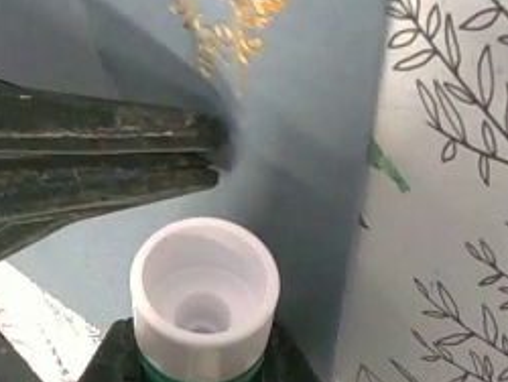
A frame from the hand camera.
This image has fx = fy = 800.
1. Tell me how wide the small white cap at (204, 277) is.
The small white cap at (204, 277): about 1.9 centimeters.
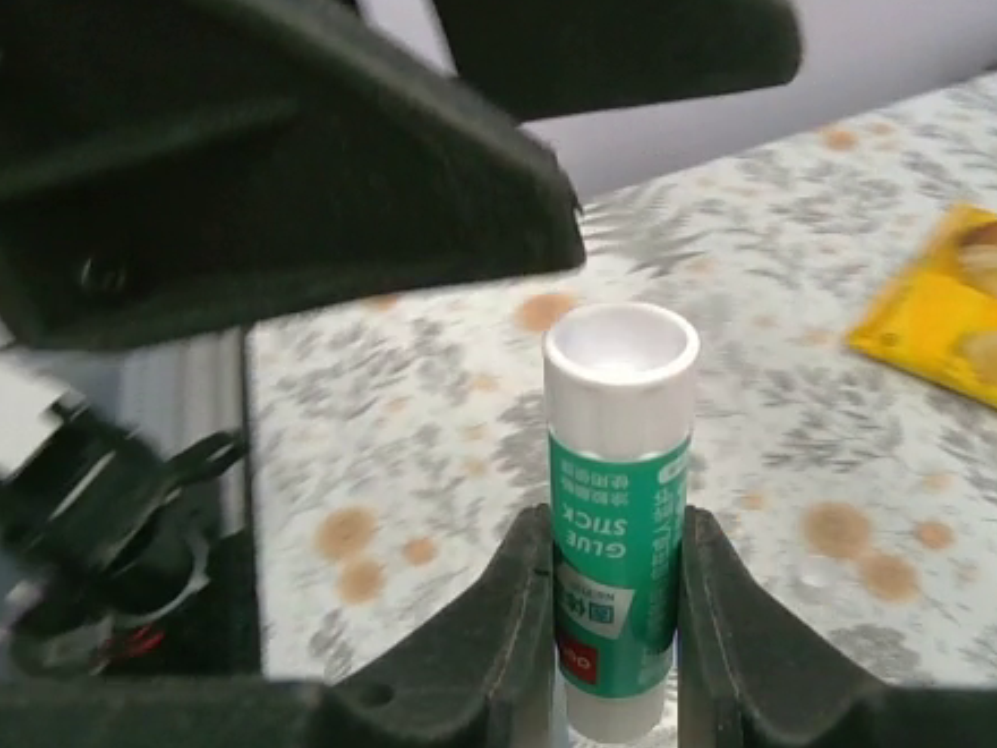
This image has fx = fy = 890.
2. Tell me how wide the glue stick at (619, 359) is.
The glue stick at (619, 359): about 1.8 centimeters.
